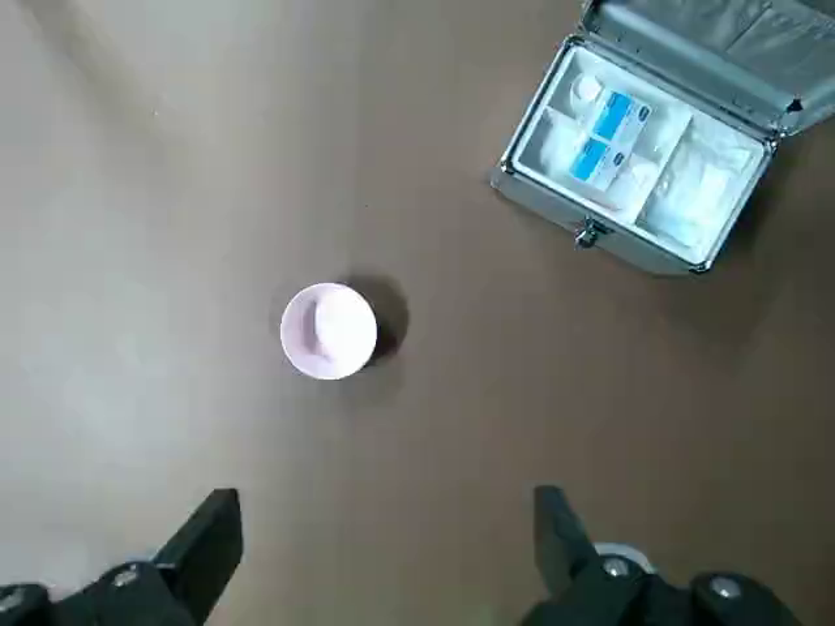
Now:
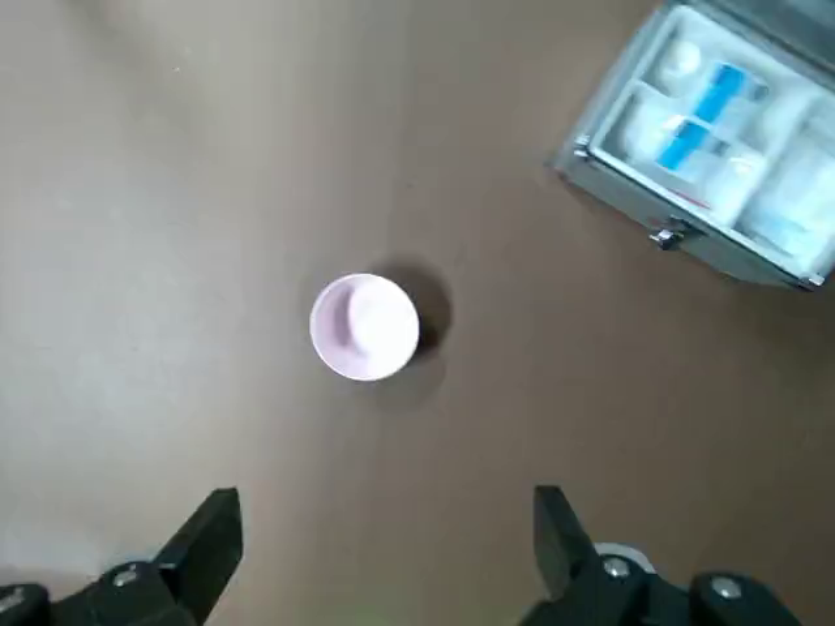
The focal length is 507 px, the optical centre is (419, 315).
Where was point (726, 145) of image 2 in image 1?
[621, 156]
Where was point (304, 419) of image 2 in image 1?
[278, 420]
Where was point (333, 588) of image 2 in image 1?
[310, 583]
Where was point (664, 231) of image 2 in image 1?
[583, 232]
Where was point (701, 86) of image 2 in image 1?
[598, 110]
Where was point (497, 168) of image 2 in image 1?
[441, 187]
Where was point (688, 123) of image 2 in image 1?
[592, 140]
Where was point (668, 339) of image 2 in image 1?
[600, 330]
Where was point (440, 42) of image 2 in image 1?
[386, 81]
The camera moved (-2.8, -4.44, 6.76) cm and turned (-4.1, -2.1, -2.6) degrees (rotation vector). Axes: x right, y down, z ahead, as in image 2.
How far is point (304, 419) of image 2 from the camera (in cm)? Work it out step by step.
Match in image 1: (278, 420)
Lens distortion: small
With the camera's turn undone = (278, 420) rotated by (4.1, 2.1, 2.6) degrees = (296, 376)
Shift in y = 376 - 419 = -43 px
Pixels from centre = 376 - 315 = 61 px
Depth = (focal length * move down - pixels from centre * move ahead) / shift = (507 * (-4.44) - 61 * 6.76) / (-43) = (-2251.08 - 412.36) / (-43) = -2663.44 / (-43) = 61.9 cm
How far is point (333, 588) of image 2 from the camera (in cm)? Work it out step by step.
Match in image 1: (310, 583)
Lens distortion: small
With the camera's turn undone = (310, 583) rotated by (4.1, 2.1, 2.6) degrees = (322, 532)
Shift in y = 532 - 588 = -56 px
Pixels from centre = 532 - 315 = 217 px
Depth = (focal length * move down - pixels from centre * move ahead) / shift = (507 * (-4.44) - 217 * 6.76) / (-56) = (-2251.08 - 1466.92) / (-56) = -3718 / (-56) = 66.4 cm
